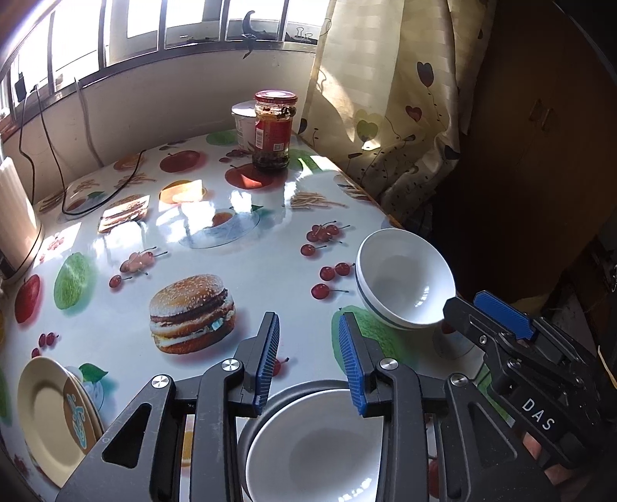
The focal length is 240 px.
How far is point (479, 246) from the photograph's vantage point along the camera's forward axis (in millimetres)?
756

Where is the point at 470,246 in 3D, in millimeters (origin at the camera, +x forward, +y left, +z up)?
(787, -658, 51)

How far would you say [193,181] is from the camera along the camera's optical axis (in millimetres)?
345

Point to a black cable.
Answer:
(85, 212)

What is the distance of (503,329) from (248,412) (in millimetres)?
133

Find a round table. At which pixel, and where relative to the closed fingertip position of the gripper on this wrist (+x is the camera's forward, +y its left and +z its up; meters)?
(116, 332), offset (0.051, 0.201, -0.043)

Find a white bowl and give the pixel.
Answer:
[312,448]

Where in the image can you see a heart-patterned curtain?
(389, 116)

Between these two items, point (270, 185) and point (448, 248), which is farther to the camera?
point (448, 248)

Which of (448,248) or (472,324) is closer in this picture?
(472,324)

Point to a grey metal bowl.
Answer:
[272,402]

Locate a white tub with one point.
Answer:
(245, 128)

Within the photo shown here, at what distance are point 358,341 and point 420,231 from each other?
68.7 centimetres

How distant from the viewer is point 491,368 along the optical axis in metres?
0.08

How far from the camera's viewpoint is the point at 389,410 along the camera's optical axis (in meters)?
0.06

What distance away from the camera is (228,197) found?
330 mm

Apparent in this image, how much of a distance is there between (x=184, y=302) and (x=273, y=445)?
0.550ft

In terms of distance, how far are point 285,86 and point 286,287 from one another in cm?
52.5

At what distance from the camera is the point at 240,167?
0.39 m

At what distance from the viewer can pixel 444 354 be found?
0.23 m

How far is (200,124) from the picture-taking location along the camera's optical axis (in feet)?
1.50

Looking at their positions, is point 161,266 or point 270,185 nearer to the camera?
point 161,266

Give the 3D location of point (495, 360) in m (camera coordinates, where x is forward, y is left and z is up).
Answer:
(0.083, -0.096, -0.051)
